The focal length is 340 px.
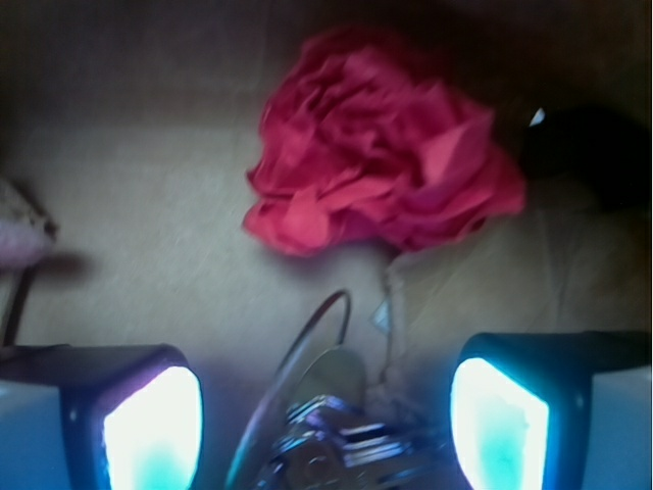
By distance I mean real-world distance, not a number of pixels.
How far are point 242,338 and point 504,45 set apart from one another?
0.09m

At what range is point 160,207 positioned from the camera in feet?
0.30

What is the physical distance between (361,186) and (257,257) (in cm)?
3.7

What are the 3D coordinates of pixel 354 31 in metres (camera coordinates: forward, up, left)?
(0.070, 0.047, -0.009)

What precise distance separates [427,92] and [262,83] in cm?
5.3

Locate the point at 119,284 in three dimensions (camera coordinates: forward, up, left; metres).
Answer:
(0.086, -0.009, 0.050)

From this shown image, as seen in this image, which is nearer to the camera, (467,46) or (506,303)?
(467,46)

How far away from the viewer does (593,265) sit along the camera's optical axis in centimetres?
9.0

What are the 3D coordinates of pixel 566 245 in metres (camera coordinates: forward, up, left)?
(0.094, 0.001, -0.075)

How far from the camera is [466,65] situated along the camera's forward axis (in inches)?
3.32

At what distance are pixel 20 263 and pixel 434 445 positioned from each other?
0.11m

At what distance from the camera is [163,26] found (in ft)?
0.26

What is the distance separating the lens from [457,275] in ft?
0.32

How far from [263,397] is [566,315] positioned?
0.09 meters

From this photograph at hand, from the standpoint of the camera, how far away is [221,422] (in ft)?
0.28

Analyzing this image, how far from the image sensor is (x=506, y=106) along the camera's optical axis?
9.4 centimetres

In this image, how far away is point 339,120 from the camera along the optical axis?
0.224 ft

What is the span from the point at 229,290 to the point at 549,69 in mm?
87

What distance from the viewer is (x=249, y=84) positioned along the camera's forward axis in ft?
0.30
